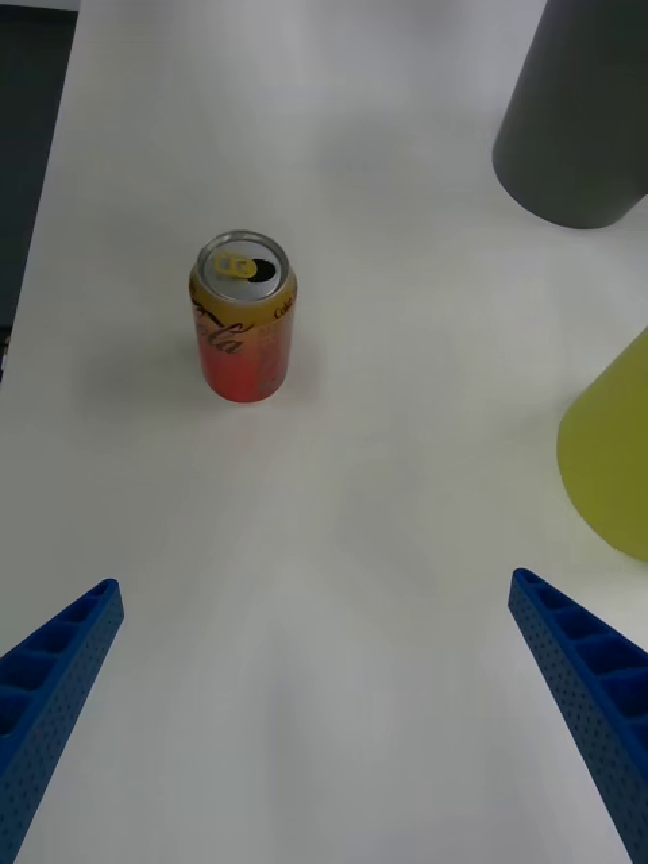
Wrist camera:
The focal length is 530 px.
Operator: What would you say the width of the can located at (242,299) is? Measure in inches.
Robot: 2.3 in
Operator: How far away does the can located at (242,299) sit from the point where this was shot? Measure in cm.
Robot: 29.9 cm
